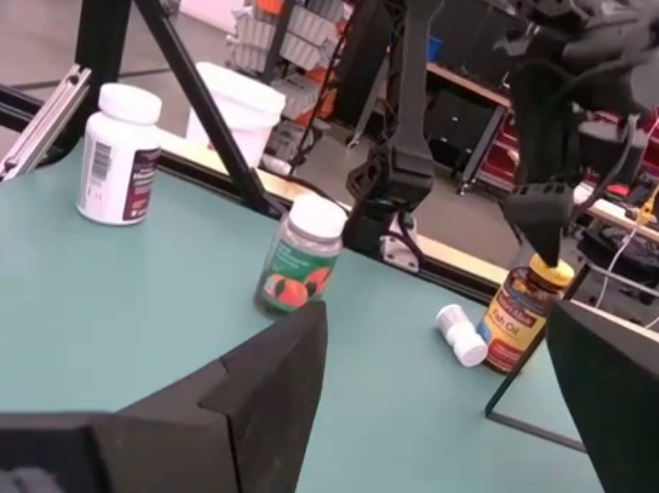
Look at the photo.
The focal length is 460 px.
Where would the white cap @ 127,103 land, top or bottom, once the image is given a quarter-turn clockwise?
Top
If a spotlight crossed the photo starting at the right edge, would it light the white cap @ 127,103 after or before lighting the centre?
After
